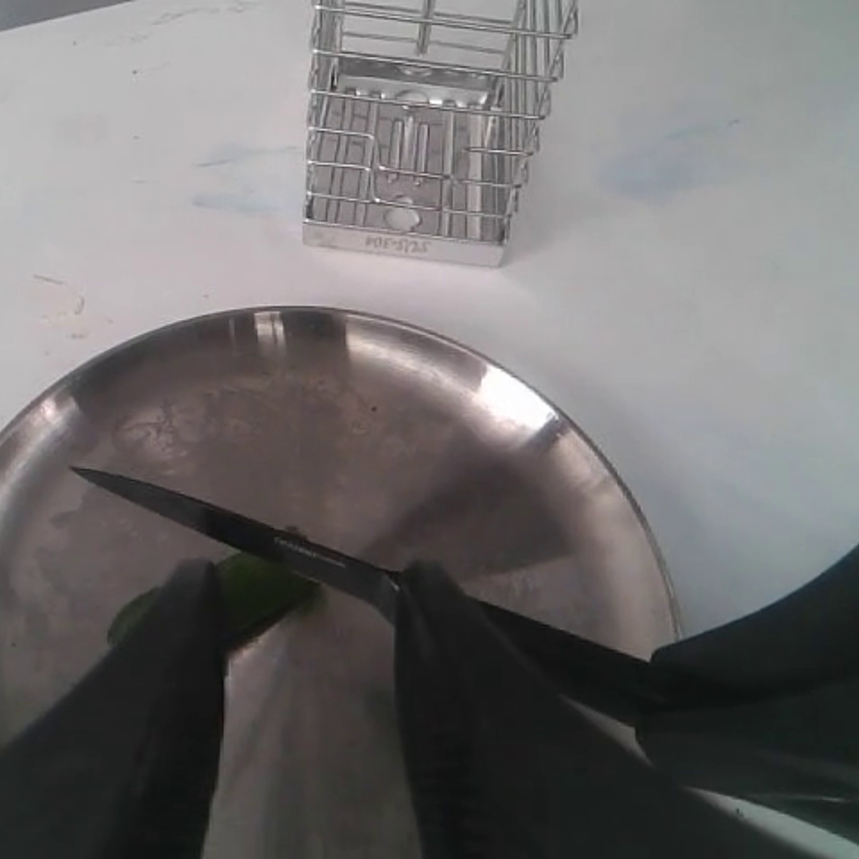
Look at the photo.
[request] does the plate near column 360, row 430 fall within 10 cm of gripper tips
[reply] No
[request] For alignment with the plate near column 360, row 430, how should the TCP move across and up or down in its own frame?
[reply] Right 2.3 cm, down 7.2 cm
